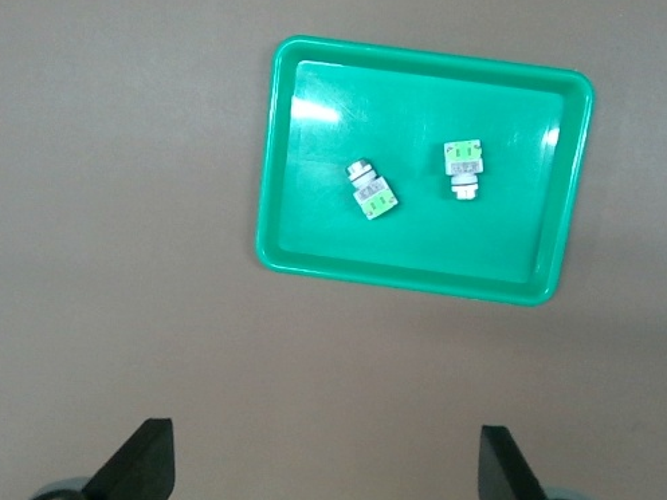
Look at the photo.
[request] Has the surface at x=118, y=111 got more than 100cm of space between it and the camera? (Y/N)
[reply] N
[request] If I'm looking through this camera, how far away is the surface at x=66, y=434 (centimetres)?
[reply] The surface at x=66, y=434 sits about 67.2cm away.
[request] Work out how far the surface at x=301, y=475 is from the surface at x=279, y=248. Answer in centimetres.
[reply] 29.2cm
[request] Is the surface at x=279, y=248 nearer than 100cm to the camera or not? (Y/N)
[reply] Y
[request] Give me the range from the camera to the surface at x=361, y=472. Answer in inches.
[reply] Approximately 25.4in.
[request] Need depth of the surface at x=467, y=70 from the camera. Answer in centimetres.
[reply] I'd say 53.6cm.
